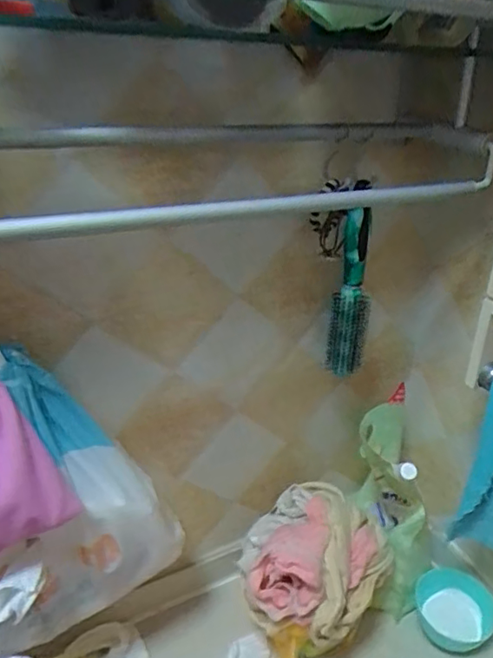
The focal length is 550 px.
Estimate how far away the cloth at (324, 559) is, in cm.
61.7
